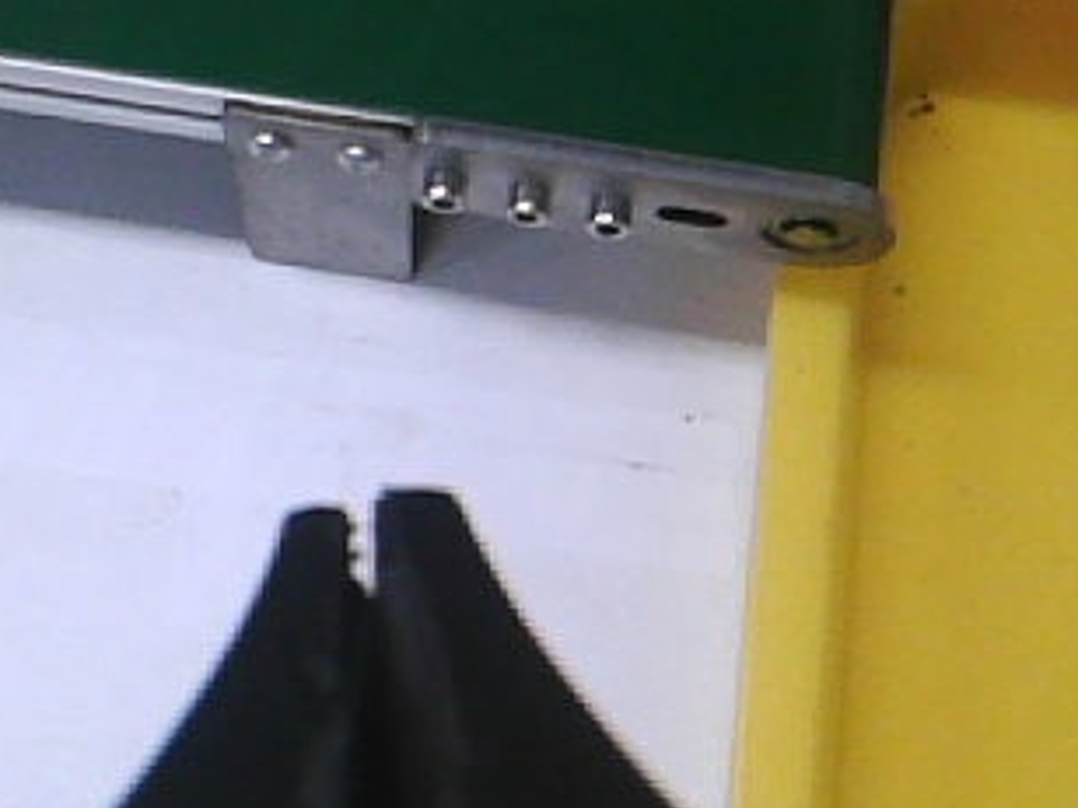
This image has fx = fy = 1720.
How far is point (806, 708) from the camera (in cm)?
28.5
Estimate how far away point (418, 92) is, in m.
0.288
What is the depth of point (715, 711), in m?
0.313
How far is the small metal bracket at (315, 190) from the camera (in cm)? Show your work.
Actual span ≈ 3.2 cm
Edge pixels: (239, 182), (410, 202)
Span in pixels = √((410 − 239)² + (202 − 182)²) = 172 px
Distance = focal length × actual span / span in pixels = 1720 × 3.2 / 172 = 32.0 cm
